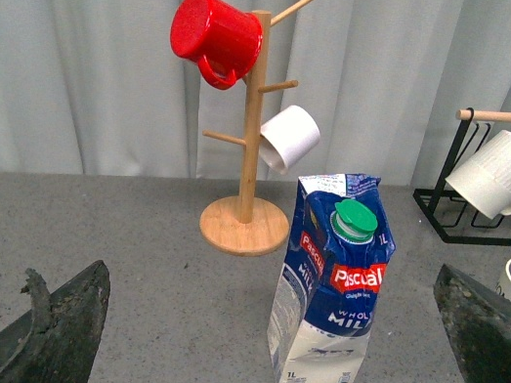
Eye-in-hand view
> For the red mug, what's the left/right correction for the gripper (cm)?
Left 2.4 centimeters.
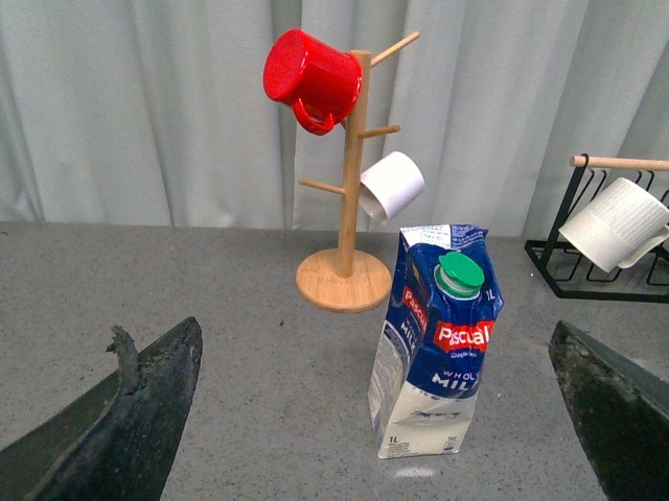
> For the red mug, what's the left/right correction for the gripper (cm)?
Left 2.9 centimeters.
